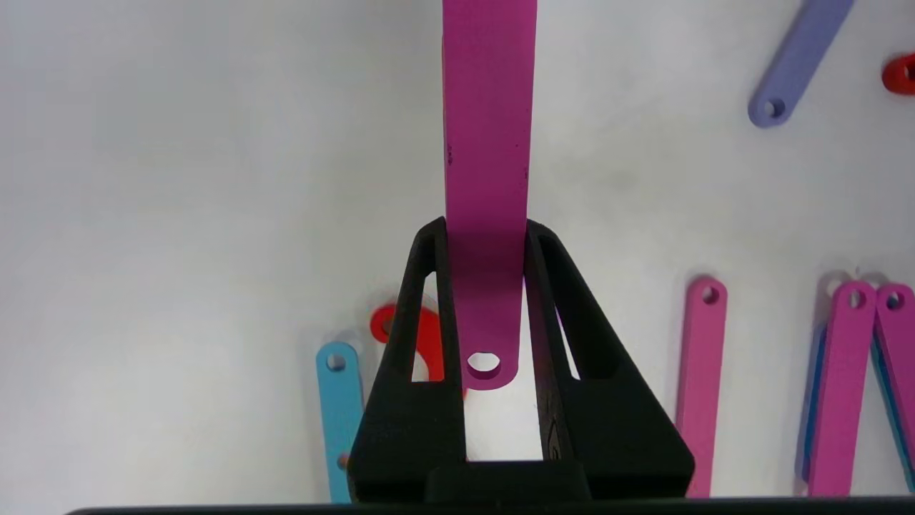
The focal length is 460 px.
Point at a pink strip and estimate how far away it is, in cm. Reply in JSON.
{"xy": [472, 152], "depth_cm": 11.0}
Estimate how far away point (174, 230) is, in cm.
22.5
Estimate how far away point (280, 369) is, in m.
0.232
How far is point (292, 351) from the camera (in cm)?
23.2
